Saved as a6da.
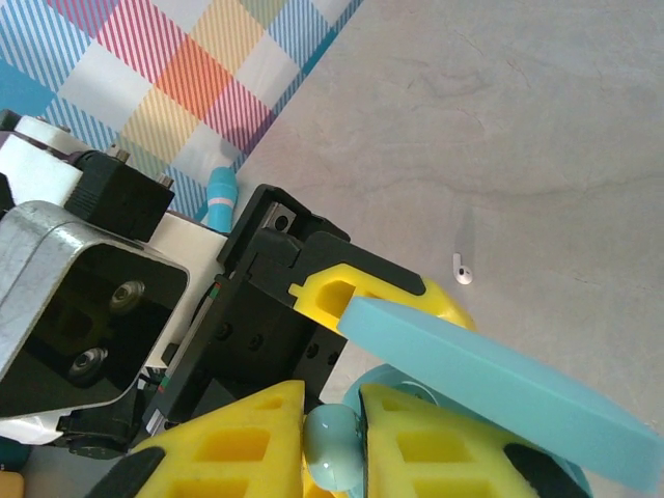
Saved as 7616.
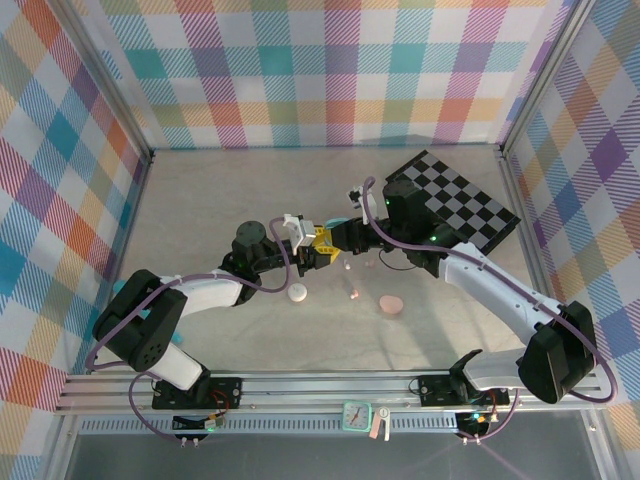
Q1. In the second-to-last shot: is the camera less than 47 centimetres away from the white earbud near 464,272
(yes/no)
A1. yes

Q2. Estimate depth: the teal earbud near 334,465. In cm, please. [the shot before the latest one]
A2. 8.0 centimetres or so.

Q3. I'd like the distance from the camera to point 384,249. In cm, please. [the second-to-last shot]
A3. Estimated at 41.2 centimetres.

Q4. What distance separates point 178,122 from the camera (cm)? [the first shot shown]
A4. I'd say 63.6 centimetres.

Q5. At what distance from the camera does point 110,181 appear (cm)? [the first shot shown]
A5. 9.3 centimetres, roughly.

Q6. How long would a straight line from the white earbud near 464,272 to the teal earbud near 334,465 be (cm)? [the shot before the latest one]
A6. About 28.0 centimetres.

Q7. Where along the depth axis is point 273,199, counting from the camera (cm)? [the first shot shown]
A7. Approximately 15.1 centimetres.

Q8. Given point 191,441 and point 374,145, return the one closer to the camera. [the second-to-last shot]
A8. Point 191,441 is closest.

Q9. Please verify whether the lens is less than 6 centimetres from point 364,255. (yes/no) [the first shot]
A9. no

